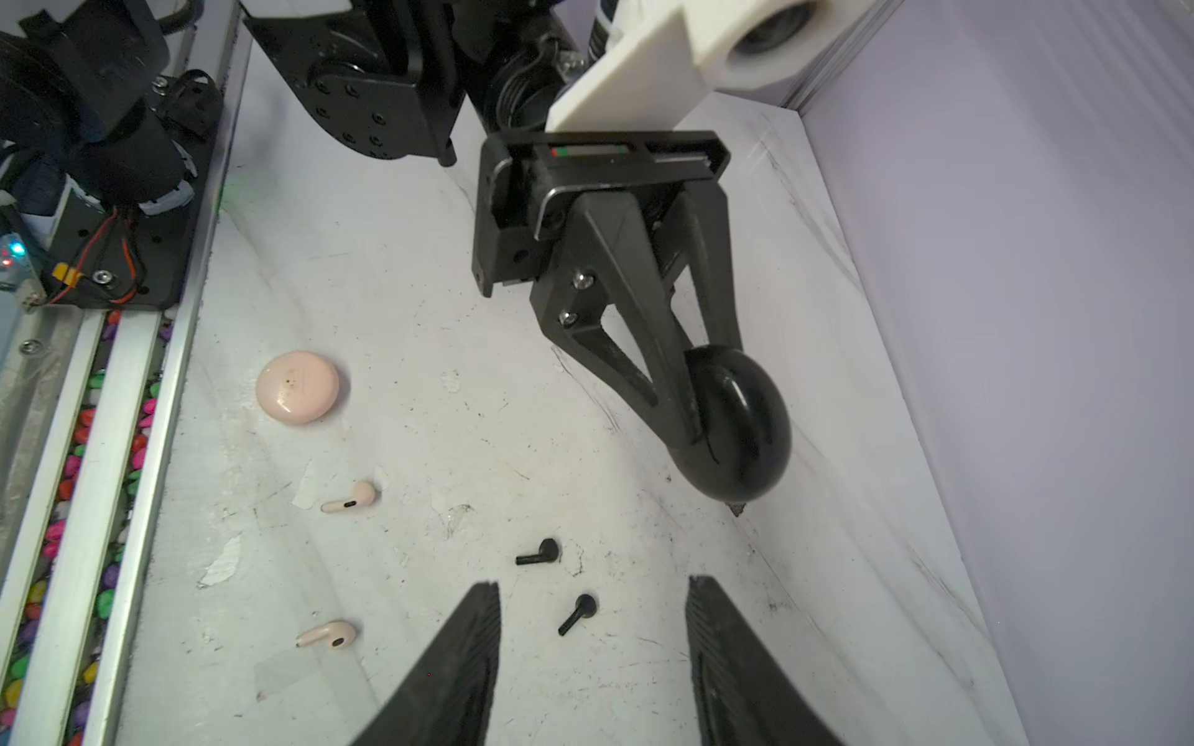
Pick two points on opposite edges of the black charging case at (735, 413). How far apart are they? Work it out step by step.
Actual span ≈ 4.4 cm
Opposite edges: (721, 500), (746, 355)
Apparent span = √((746 - 721)² + (500 - 355)²) = 147 px
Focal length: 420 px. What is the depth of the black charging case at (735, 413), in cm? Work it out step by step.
Distance = focal length · actual span / apparent span = 420 · 4.4 / 147 = 12.6 cm
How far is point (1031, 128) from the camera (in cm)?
42.7
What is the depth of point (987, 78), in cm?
46.3
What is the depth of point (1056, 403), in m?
0.408
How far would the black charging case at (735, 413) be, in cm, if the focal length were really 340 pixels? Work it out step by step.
Distance = focal length · actual span / apparent span = 340 · 4.4 / 147 = 10.2 cm
